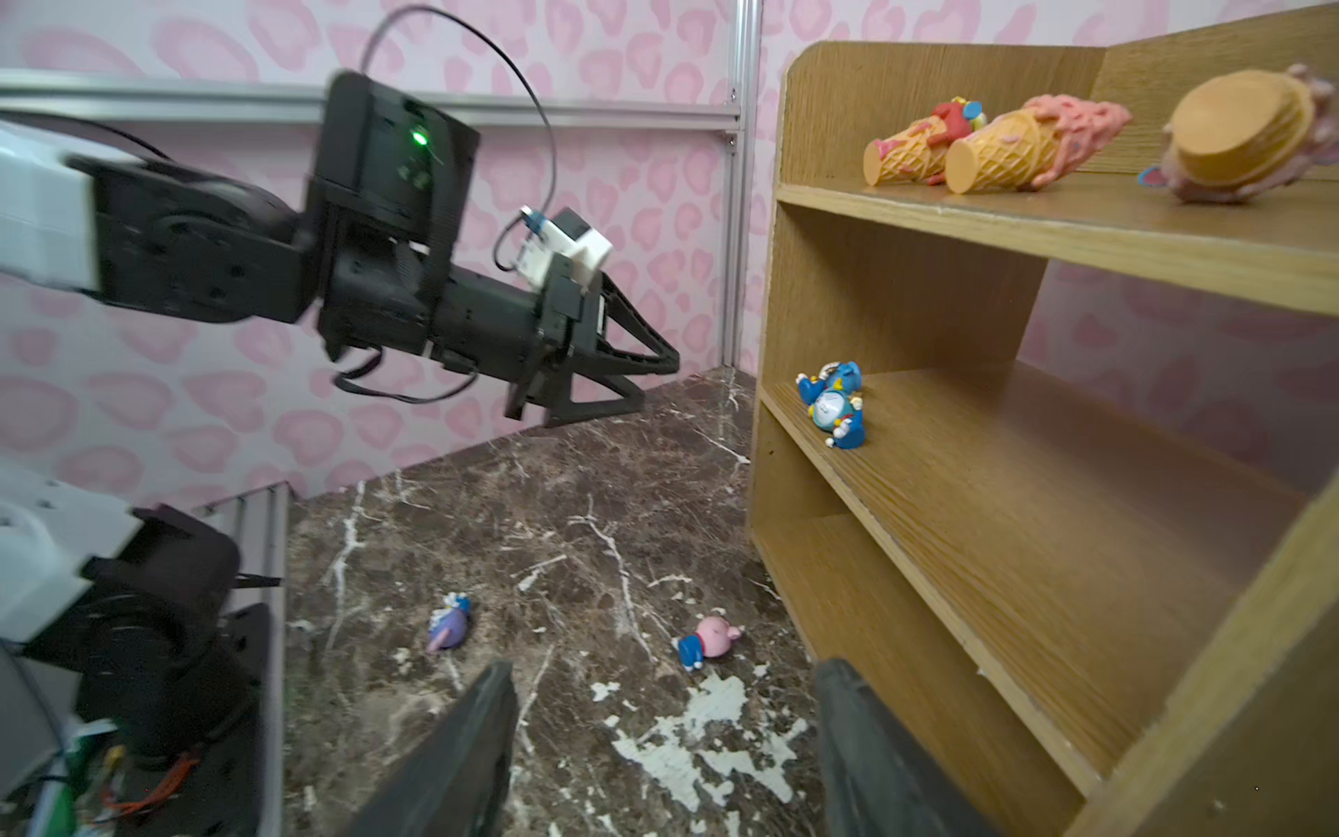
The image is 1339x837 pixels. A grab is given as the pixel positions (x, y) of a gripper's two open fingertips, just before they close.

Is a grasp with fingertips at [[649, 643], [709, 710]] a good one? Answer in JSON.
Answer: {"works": false, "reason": "misses"}

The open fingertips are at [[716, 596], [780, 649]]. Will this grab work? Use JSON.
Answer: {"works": false, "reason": "misses"}

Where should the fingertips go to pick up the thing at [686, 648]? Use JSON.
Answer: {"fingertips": [[690, 630], [727, 673]]}

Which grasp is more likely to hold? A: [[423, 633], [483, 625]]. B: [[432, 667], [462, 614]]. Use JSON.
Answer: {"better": "A", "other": "finger_hits_object"}

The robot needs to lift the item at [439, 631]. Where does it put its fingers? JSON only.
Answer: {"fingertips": [[425, 629], [482, 633]]}

